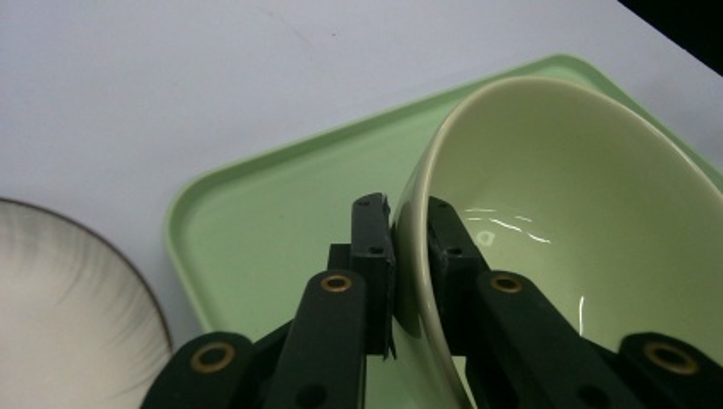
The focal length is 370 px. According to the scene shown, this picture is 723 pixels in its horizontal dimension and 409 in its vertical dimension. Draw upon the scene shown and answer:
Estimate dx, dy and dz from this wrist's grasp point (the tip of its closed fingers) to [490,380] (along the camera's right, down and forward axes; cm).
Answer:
(1.3, 2.3, -4.9)

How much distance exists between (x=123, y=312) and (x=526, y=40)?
1.291 ft

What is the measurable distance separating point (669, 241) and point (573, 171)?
3.6cm

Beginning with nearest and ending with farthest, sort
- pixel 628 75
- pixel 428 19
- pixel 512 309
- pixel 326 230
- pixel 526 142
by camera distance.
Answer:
1. pixel 512 309
2. pixel 526 142
3. pixel 326 230
4. pixel 428 19
5. pixel 628 75

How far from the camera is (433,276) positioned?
0.078 m

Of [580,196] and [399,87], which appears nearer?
[580,196]

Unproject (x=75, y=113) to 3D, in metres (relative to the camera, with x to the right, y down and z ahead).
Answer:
(-0.160, -0.051, 0.205)

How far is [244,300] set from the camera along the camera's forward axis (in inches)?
6.75

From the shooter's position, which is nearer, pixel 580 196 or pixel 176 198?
pixel 580 196

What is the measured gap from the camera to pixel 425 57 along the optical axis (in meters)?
0.308

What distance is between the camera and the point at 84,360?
0.140 m

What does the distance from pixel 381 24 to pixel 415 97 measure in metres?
0.088

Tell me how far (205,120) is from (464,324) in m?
0.202

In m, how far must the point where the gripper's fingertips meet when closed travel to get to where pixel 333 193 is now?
0.104

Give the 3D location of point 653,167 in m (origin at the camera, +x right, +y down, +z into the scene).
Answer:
(0.091, -0.011, 0.114)

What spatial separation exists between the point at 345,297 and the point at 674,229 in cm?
11.3

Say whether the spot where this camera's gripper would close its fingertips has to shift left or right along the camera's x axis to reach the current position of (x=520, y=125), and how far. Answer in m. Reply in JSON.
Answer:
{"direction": "right", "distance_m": 0.041}

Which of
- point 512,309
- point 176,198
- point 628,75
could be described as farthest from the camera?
point 628,75

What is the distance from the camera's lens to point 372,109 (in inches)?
10.26

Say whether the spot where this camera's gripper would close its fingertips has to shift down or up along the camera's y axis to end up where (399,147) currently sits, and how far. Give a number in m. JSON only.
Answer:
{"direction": "up", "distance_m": 0.045}

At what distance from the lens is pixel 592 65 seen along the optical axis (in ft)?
1.110

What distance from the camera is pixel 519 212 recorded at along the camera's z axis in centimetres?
15.1

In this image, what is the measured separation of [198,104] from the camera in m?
0.227

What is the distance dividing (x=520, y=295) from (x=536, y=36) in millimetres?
385

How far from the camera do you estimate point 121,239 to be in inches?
6.89

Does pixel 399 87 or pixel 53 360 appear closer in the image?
pixel 53 360

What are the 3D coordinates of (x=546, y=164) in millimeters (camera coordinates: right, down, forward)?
(66, -14, 132)
